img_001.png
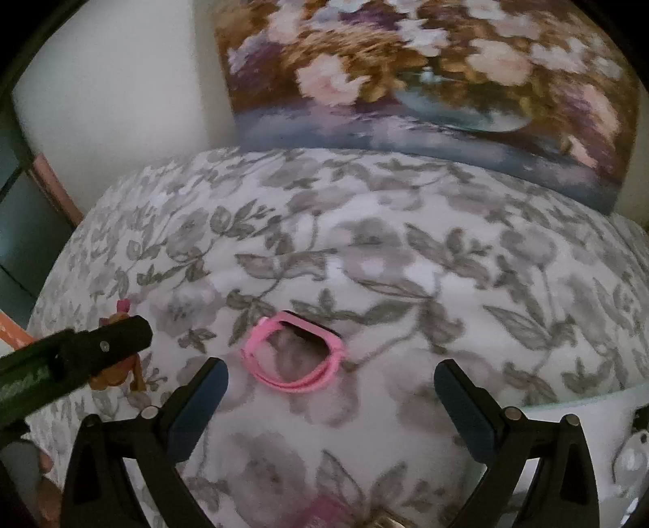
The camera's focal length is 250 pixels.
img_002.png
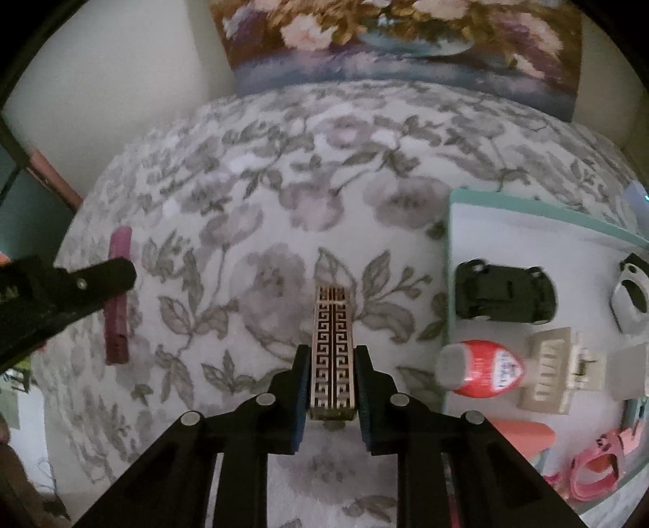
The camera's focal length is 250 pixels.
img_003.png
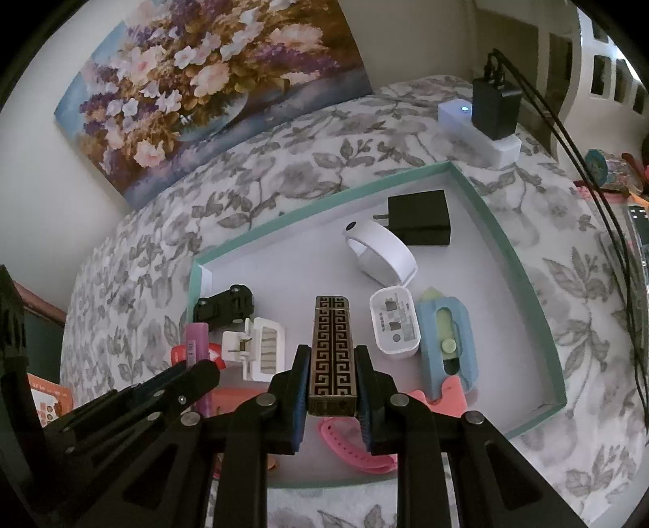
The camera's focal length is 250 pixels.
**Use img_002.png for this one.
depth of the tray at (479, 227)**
15.8 centimetres

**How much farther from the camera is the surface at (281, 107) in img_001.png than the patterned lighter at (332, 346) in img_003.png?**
14.7 centimetres

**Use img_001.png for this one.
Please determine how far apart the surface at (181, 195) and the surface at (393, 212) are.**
29.2 centimetres

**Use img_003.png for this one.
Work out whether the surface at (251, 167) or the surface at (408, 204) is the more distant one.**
the surface at (251, 167)

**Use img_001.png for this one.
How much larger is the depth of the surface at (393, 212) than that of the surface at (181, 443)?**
15.5 centimetres

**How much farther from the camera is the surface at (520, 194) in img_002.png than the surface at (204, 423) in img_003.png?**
9.8 centimetres

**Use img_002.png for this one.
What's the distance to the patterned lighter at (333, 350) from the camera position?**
10.9 centimetres

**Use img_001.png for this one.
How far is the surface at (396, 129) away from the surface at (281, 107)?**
15.2 centimetres

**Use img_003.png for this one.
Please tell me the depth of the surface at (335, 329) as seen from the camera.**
12.9 centimetres

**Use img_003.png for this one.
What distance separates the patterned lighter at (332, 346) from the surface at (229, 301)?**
13.9 centimetres

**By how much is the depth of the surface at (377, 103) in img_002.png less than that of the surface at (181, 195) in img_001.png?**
5.3 centimetres

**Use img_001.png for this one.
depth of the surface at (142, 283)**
22.2 centimetres

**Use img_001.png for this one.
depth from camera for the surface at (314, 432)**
13.4 centimetres

